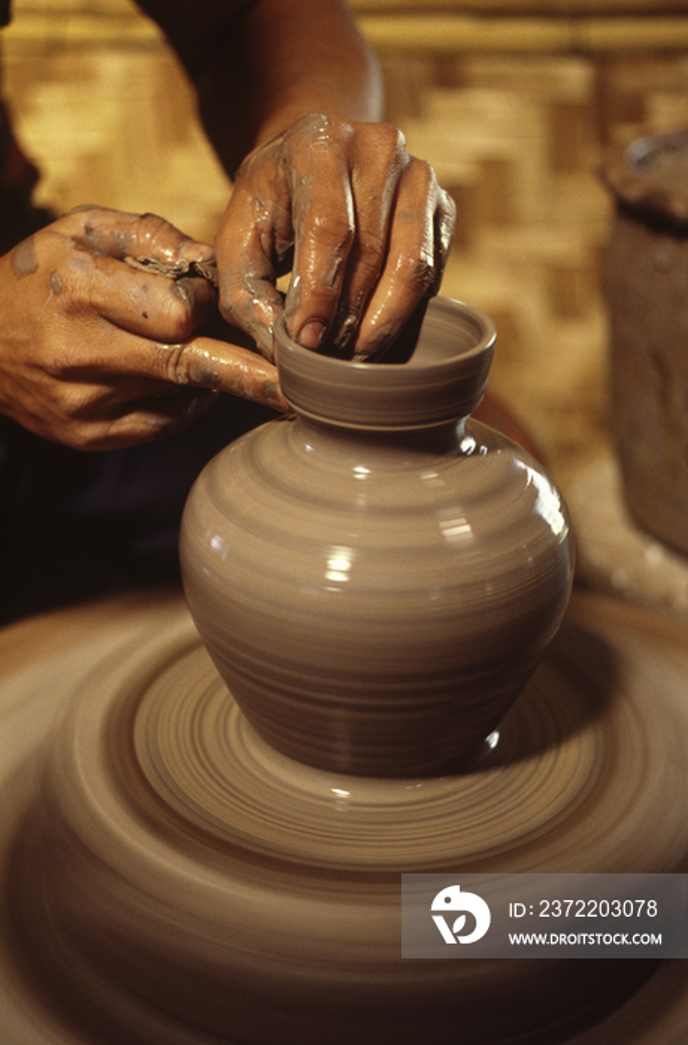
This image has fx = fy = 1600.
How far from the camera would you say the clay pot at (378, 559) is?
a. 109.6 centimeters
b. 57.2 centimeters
b
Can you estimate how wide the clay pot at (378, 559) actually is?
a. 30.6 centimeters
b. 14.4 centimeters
b
